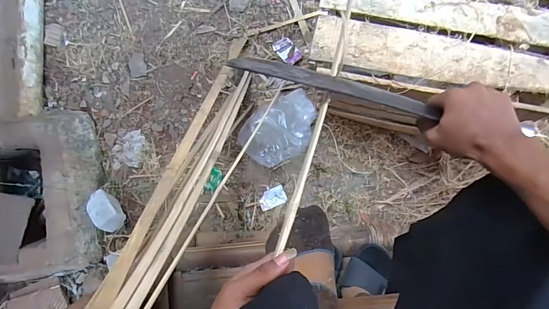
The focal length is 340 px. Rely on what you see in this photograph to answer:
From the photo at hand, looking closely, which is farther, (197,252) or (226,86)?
(226,86)

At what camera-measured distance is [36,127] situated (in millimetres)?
1130

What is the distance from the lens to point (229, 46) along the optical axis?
120.8cm

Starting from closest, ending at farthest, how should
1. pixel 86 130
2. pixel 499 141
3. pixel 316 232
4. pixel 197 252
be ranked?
pixel 499 141 → pixel 316 232 → pixel 197 252 → pixel 86 130

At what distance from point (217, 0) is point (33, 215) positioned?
1006mm

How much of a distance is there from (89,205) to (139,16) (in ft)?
2.291

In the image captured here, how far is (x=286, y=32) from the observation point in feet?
3.902

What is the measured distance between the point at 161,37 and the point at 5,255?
908 millimetres

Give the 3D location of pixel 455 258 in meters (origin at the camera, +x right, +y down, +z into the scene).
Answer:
(0.212, 0.121, 0.402)

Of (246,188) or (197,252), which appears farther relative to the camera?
(246,188)

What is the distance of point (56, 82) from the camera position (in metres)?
1.295

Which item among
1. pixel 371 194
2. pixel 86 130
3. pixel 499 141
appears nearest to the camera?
pixel 499 141

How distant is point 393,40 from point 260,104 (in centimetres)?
52.9

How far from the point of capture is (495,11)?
708 mm

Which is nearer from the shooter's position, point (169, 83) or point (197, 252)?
point (197, 252)

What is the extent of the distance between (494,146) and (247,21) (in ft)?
3.333

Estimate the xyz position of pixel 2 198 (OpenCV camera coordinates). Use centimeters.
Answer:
(-91.9, 14.8, 116.0)

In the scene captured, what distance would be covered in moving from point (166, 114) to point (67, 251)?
544 mm

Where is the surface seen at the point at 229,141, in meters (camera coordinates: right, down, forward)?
(-0.152, -0.045, 1.157)

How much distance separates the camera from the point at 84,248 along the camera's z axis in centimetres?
113.1

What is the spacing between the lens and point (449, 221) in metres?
0.441

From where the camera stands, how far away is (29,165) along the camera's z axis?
4.325 feet

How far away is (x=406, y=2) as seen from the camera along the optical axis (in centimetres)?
72.9
